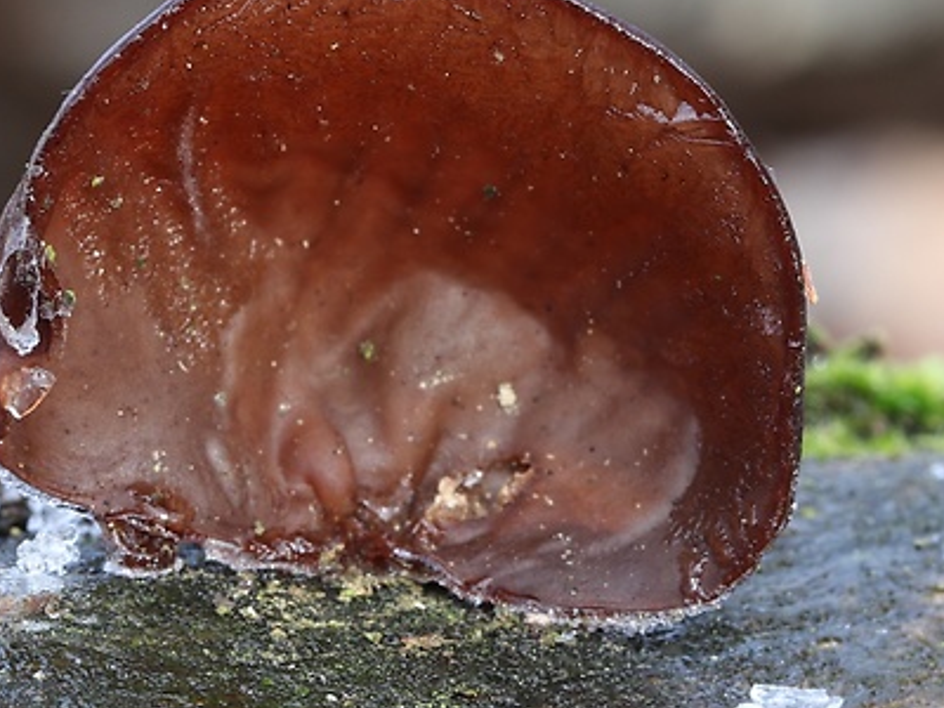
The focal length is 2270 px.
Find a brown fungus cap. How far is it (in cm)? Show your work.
Pixel: (402, 293)
Opposite edges: (5, 223), (798, 364)
Apparent span = √((798 − 5)² + (364 − 223)²) = 805 px
Physical span ≈ 3.9 cm
Depth = focal length × physical span / apparent span = 2270 × 3.9 / 805 = 11.0 cm
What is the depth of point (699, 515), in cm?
11.1
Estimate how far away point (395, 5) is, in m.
0.104
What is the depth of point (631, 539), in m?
0.111
